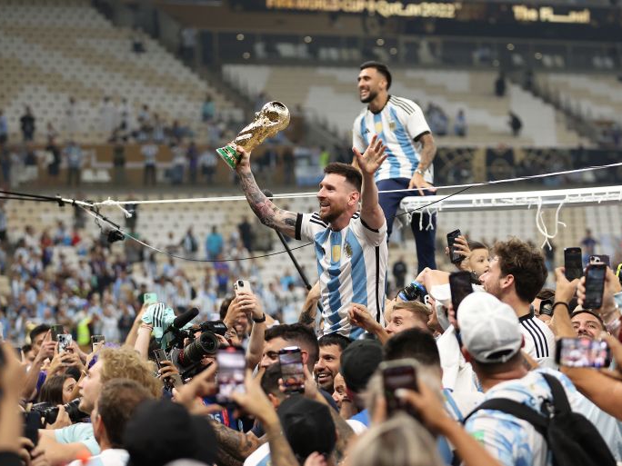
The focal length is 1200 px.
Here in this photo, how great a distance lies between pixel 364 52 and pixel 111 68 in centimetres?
922

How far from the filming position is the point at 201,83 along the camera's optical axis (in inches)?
1452

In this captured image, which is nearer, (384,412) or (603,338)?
(384,412)

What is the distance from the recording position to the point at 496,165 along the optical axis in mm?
31728

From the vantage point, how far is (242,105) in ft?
118

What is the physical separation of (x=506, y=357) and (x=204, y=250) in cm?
2343

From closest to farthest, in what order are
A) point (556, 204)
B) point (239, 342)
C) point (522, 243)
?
point (522, 243) → point (239, 342) → point (556, 204)

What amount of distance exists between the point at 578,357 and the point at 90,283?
2004 cm

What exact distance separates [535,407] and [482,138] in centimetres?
3408

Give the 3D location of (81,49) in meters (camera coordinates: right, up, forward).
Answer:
(-6.91, 5.53, 36.30)

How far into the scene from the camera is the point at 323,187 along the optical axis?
279 inches

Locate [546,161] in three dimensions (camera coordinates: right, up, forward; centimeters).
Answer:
(633, 193, 3234)

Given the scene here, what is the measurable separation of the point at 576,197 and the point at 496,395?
4.76m

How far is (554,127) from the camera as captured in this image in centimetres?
3969

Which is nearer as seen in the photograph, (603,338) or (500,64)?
(603,338)

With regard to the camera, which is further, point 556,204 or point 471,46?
point 471,46

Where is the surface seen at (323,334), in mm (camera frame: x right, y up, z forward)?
(75, -620, 7320)

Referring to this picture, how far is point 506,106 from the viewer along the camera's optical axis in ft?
132

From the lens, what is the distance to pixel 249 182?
7939 millimetres

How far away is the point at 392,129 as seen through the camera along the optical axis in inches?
379

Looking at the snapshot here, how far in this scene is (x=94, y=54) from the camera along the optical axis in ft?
119

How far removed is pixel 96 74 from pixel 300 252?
35.3 ft

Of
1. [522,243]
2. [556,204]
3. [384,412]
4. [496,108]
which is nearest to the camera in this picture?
[384,412]
